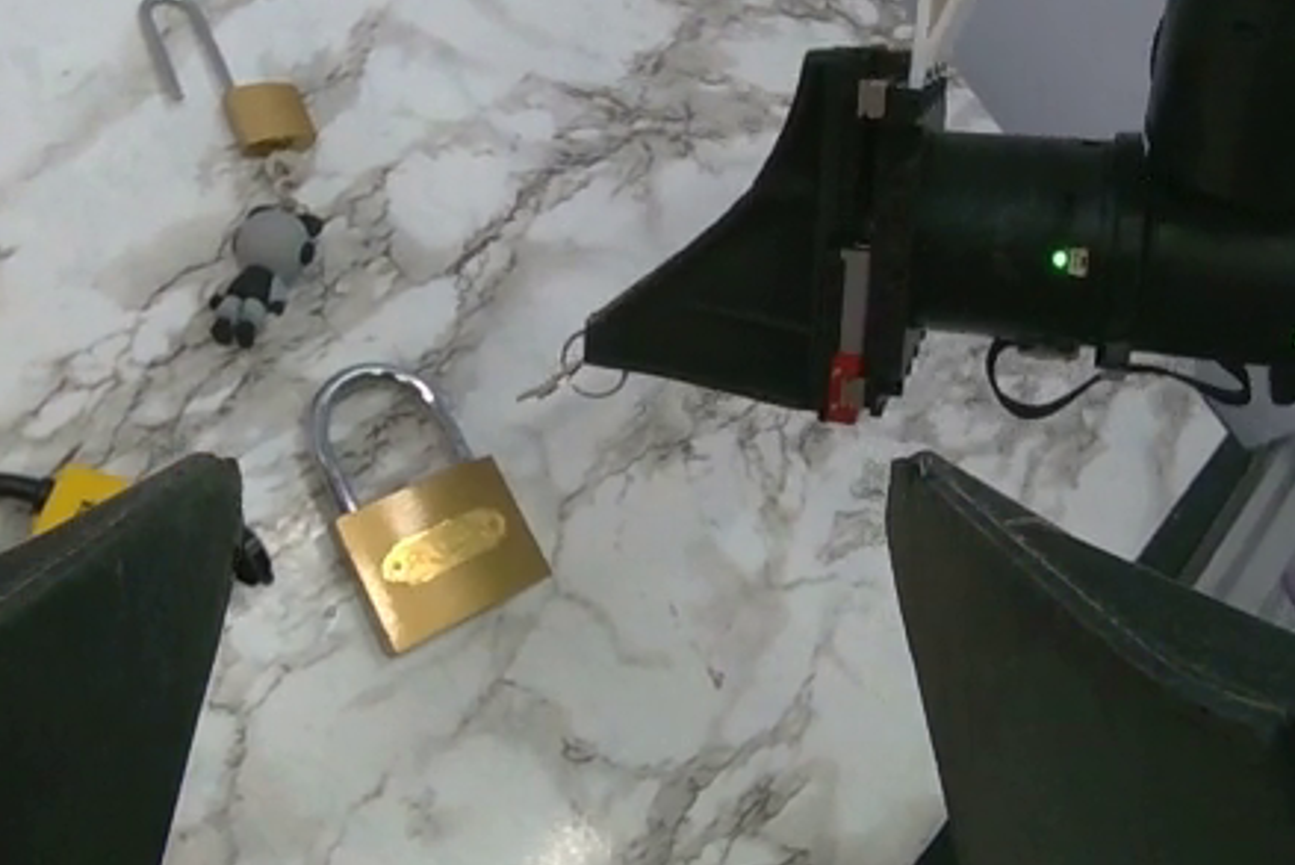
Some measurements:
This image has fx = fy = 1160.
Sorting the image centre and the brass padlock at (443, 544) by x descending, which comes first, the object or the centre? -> the centre
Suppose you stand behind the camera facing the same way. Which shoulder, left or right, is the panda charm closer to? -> left
